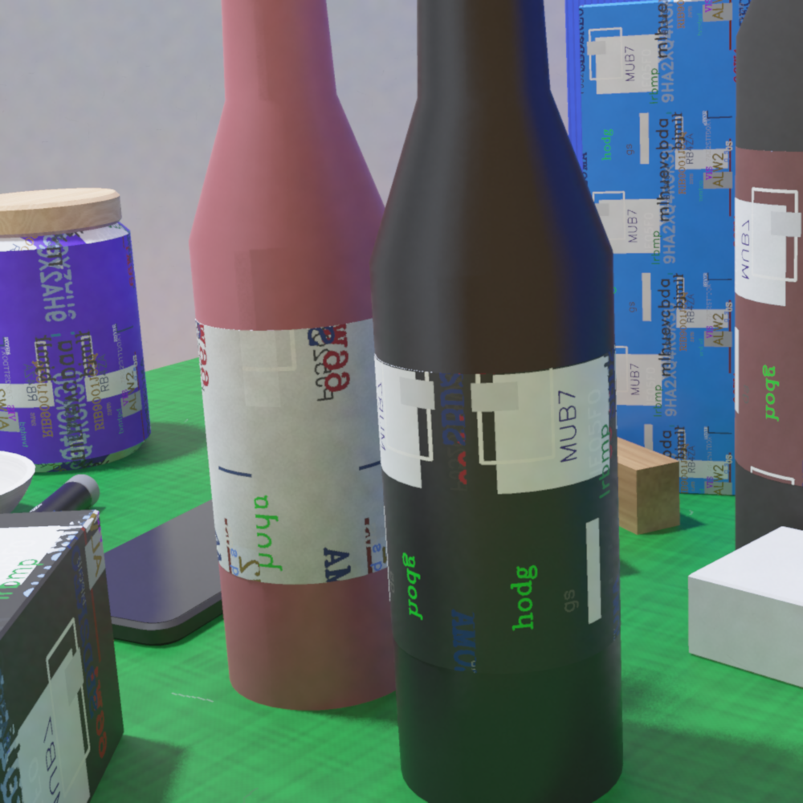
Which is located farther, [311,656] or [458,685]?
[311,656]

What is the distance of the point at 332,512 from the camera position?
40.3 cm

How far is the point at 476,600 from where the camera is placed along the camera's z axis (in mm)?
338

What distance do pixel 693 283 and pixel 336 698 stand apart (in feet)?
0.805

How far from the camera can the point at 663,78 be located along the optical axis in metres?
0.552

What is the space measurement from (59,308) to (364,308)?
0.299 m

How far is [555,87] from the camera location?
158.1 centimetres

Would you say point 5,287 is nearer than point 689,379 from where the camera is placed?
No

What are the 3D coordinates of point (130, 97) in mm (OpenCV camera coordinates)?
(-217, -243, 1124)

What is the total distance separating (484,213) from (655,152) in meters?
0.260

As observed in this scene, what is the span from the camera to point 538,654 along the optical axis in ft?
1.119

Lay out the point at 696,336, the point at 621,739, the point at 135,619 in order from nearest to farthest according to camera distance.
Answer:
the point at 621,739 → the point at 135,619 → the point at 696,336

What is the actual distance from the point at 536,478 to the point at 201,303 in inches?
4.83

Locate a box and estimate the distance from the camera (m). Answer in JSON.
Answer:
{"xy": [668, 220], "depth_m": 0.565}

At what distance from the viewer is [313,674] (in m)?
0.414

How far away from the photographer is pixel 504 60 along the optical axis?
1.053 ft

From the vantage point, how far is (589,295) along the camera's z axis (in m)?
0.329

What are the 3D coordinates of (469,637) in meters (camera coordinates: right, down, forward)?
(0.016, 0.057, 0.342)
